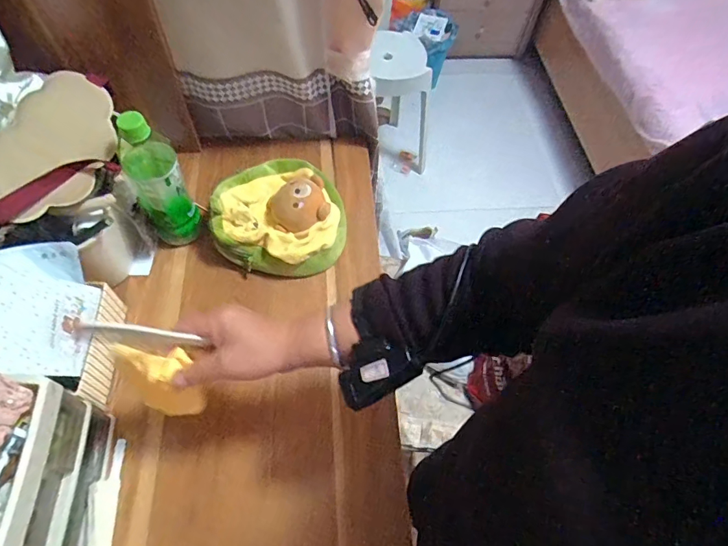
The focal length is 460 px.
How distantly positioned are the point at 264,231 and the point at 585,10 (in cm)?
167.9

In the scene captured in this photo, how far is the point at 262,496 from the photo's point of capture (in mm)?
505

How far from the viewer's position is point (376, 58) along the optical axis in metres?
1.352

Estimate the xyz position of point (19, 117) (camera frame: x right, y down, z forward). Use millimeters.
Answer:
(-376, -170, 492)

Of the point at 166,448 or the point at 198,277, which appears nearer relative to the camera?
the point at 166,448

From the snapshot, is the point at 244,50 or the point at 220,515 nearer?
the point at 220,515

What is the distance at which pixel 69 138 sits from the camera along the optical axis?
51.6cm

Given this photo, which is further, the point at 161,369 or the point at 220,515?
the point at 220,515

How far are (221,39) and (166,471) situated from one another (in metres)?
0.539

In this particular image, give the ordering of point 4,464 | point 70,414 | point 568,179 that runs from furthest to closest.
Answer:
point 568,179, point 70,414, point 4,464

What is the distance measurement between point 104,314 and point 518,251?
1.600ft

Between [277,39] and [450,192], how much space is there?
1180mm

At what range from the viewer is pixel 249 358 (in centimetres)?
40.1

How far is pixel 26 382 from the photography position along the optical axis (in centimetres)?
40.8

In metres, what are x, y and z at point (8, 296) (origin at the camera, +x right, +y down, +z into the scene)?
(-0.357, 0.024, 0.453)

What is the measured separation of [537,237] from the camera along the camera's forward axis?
1.110 ft

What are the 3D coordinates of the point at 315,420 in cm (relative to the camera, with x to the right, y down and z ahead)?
(-5.9, 17.7, 54.7)

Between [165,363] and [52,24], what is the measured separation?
0.463m

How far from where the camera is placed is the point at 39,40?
0.568 m

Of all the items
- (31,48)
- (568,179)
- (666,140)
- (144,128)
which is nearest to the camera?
(144,128)

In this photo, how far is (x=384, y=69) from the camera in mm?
1390

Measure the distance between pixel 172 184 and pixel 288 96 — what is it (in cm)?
23.6

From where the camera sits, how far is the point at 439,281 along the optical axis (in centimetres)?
40.0
